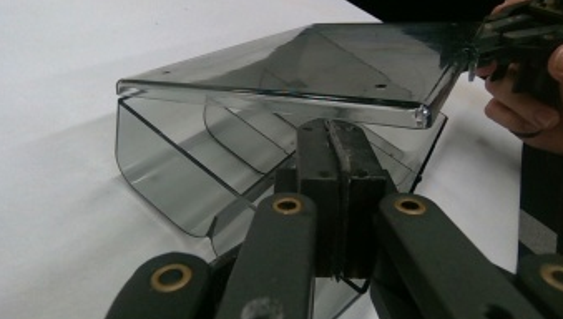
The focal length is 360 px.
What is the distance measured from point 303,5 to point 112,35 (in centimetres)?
28.1

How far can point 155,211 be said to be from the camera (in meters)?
0.171

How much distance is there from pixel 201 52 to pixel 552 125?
0.961 feet

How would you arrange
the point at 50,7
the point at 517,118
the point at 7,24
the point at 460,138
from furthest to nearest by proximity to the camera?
the point at 460,138 > the point at 517,118 > the point at 50,7 > the point at 7,24

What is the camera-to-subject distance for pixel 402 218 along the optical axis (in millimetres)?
70

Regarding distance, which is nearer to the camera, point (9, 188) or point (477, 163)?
point (9, 188)

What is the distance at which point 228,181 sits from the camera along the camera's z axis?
0.653ft

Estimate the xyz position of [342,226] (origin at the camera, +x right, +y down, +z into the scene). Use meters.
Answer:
(0.014, 0.015, 0.083)

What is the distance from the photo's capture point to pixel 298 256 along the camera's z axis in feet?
0.199

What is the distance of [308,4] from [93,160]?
390 mm

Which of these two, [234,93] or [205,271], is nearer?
[205,271]

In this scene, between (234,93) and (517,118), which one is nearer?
(234,93)

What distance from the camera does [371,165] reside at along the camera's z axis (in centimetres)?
8.5

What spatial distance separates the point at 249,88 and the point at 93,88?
125 mm

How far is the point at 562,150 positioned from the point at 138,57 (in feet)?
1.206

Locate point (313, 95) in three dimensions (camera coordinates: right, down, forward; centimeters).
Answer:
(1.1, -2.2, 12.3)

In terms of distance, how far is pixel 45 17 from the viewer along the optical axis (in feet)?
0.819

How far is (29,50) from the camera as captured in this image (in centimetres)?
22.0

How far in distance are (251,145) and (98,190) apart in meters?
0.092

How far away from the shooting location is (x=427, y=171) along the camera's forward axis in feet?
0.917

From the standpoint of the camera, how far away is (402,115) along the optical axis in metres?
0.103

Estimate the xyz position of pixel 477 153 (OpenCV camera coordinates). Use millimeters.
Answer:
(185, -6, 335)

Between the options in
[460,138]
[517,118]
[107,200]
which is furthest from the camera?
[460,138]
